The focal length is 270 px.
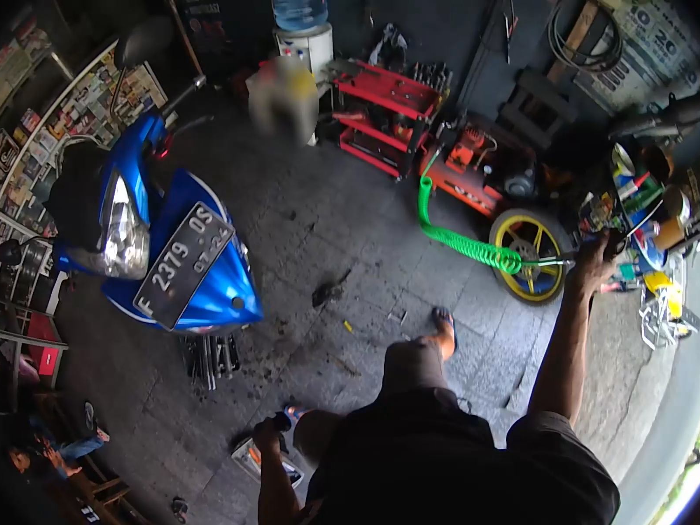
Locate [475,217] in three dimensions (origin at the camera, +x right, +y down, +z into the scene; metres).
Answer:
(0.690, -0.247, 1.358)

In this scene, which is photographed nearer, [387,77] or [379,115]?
[387,77]

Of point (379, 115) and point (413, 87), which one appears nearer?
point (413, 87)

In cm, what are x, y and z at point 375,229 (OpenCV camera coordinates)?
(13.9, -17.5, 144.1)

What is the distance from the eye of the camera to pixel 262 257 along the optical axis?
138.0 cm

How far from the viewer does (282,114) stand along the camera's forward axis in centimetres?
141.2

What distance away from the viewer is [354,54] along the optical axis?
1169 mm

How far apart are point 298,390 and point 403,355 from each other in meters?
0.713

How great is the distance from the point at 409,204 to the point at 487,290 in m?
0.661

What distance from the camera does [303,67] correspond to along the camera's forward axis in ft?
3.691

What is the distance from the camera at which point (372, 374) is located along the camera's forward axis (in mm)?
1224

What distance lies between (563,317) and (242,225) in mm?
1466

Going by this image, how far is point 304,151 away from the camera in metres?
1.535

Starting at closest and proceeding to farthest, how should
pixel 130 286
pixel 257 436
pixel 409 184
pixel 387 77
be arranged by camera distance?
pixel 130 286 → pixel 257 436 → pixel 387 77 → pixel 409 184

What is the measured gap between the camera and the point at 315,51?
105.7 cm

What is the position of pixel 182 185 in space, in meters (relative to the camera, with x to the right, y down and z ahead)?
(-0.392, -0.179, 0.524)

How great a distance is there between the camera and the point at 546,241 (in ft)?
3.389

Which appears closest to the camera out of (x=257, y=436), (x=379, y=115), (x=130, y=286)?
(x=130, y=286)

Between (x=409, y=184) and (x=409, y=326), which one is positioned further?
(x=409, y=184)

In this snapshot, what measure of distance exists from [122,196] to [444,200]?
4.772 ft

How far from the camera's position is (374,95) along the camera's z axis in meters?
1.119

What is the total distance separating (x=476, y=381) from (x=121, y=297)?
149.7 cm

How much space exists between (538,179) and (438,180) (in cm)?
55.7
